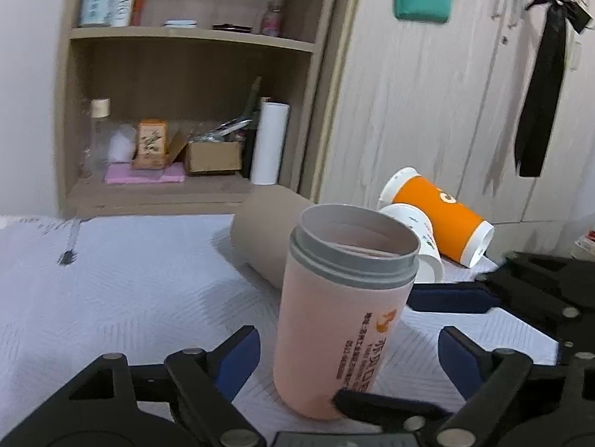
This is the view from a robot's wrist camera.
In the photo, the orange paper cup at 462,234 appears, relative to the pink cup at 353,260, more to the right.
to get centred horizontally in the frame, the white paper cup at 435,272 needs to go left.
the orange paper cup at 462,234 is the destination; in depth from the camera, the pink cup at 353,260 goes farther
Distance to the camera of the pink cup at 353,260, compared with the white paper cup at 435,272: closer.
